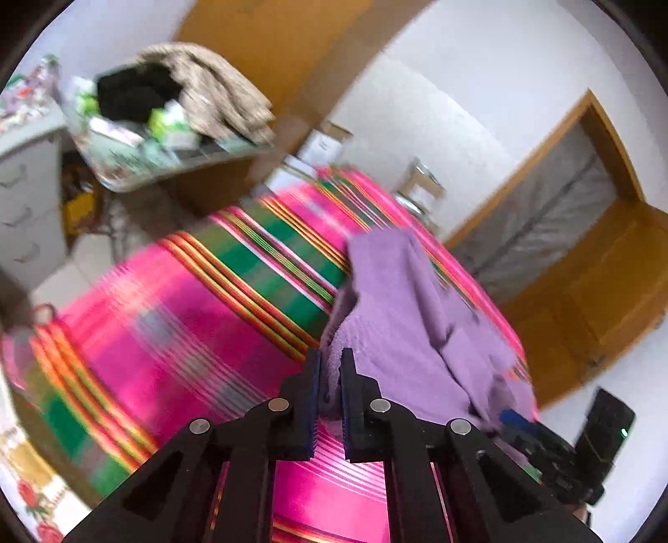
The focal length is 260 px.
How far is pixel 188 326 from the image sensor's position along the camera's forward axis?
161 millimetres

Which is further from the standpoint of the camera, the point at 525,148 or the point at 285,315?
the point at 525,148

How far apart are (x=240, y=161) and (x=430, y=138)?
0.950 m

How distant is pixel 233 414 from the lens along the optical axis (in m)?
0.143

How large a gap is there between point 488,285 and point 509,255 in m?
0.291

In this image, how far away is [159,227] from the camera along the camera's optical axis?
3.158 feet

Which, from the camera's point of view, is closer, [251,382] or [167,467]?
[167,467]

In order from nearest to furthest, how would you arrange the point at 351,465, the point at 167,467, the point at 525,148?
the point at 167,467 < the point at 351,465 < the point at 525,148

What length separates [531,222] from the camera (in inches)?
53.60

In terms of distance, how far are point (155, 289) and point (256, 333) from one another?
3.43 inches

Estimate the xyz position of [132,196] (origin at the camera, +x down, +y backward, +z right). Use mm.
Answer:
(-447, -926, -980)

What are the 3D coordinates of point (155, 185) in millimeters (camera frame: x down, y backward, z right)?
(-541, -1047, -938)

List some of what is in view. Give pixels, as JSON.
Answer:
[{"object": "purple fleece garment", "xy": [397, 334]}, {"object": "wooden door", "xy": [605, 272]}]

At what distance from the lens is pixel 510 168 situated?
3.411 feet

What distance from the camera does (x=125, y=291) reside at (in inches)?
5.59

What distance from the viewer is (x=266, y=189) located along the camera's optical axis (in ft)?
3.695

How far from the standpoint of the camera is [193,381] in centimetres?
14.1

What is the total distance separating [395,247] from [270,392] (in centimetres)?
23.6
